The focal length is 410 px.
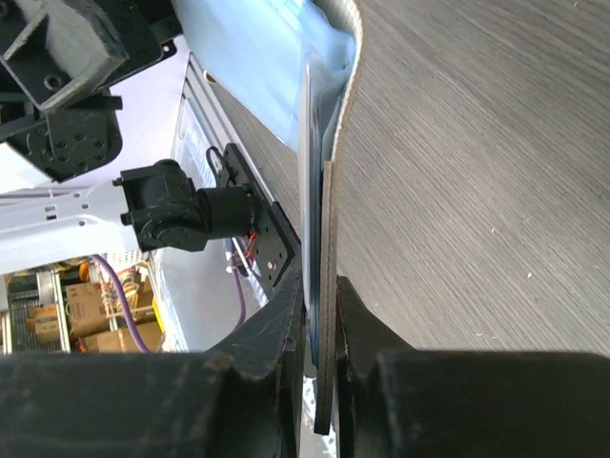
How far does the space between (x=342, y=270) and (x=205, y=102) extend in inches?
15.03

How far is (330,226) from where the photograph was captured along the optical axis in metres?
0.088

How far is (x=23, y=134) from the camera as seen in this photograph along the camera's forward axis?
0.291 meters

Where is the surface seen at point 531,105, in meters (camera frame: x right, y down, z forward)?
(0.128, -0.070, 0.225)

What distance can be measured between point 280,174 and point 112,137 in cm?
19.2

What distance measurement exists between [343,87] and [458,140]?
199mm

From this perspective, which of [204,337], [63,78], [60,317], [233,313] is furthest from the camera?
[60,317]

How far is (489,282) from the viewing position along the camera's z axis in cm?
25.6

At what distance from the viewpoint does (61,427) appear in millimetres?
32

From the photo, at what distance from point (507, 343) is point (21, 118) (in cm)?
35.2

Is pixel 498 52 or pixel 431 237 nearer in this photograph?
pixel 498 52

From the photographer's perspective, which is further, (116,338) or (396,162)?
(116,338)

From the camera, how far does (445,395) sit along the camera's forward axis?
0.032m

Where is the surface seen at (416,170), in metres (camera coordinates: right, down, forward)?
(0.083, -0.043, 0.299)

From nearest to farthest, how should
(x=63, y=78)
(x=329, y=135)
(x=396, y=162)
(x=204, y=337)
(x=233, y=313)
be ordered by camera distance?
(x=329, y=135)
(x=63, y=78)
(x=396, y=162)
(x=233, y=313)
(x=204, y=337)

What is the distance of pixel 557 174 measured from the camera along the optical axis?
0.216 meters

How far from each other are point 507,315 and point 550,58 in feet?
0.491

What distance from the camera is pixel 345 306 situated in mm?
101

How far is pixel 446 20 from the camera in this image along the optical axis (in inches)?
10.49

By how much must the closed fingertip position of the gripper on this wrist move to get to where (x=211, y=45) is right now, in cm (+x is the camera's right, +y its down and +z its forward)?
(-4.4, -9.3, 2.2)

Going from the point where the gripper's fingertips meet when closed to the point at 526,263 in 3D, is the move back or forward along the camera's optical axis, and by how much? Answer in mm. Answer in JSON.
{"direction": "forward", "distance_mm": 85}

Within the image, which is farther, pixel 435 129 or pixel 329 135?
pixel 435 129

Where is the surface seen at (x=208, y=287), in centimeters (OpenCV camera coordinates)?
(-15.5, 9.5, 67.5)

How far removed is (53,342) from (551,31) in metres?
3.828

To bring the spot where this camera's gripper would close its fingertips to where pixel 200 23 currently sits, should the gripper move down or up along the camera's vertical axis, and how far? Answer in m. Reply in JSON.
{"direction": "up", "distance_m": 0.103}

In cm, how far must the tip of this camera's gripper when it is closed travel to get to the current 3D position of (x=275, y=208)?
33.0

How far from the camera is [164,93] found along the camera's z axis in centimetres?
69.9
